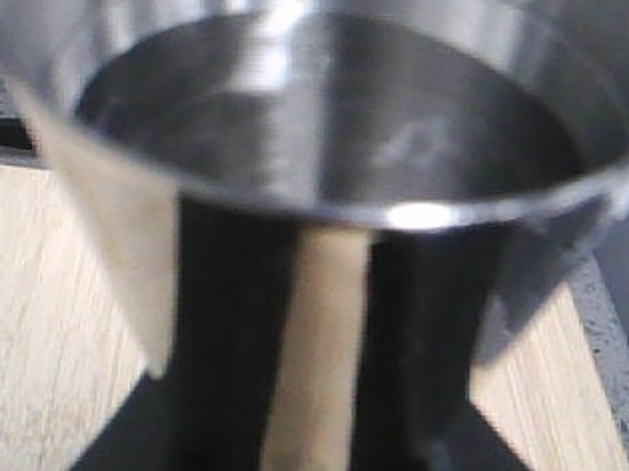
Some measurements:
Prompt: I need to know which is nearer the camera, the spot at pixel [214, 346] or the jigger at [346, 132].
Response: spot at pixel [214, 346]

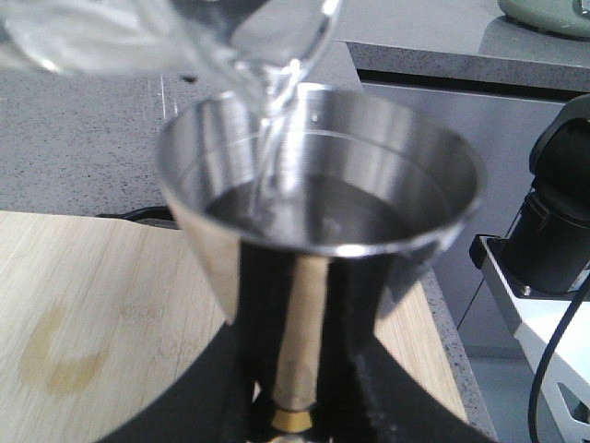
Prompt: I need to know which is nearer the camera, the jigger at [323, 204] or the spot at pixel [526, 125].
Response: jigger at [323, 204]

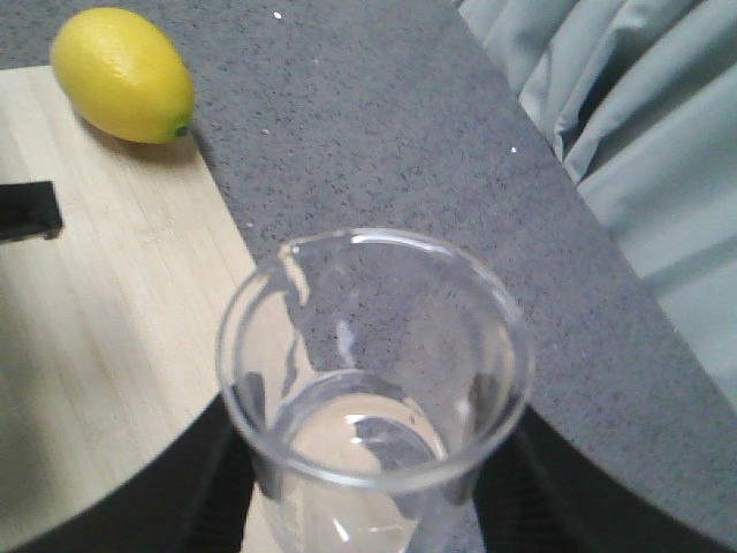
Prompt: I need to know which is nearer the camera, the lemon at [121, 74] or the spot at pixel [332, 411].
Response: spot at pixel [332, 411]

